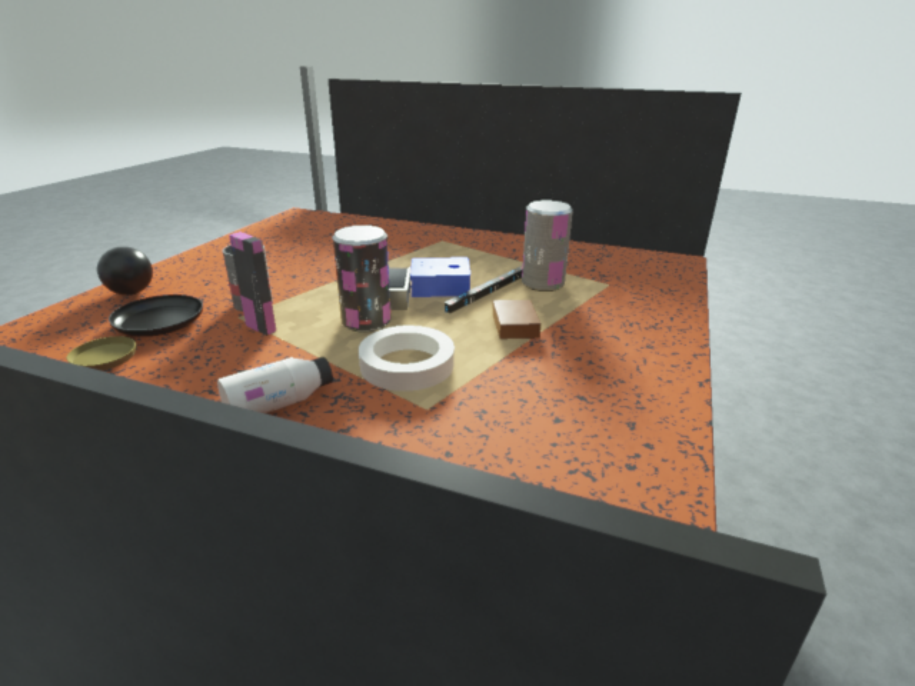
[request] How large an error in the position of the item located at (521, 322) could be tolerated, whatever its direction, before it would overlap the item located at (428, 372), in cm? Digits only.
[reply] 8
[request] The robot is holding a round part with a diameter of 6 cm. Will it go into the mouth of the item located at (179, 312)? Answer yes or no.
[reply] yes
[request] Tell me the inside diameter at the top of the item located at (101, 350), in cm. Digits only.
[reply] 7
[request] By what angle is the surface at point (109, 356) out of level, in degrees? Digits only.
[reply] 6
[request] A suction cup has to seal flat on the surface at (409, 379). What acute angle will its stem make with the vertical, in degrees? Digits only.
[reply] 89
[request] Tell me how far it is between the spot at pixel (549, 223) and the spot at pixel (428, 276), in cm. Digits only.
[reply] 19
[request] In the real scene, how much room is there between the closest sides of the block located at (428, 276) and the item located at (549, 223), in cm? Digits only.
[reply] 8
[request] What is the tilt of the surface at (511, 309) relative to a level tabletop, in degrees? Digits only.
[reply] 0
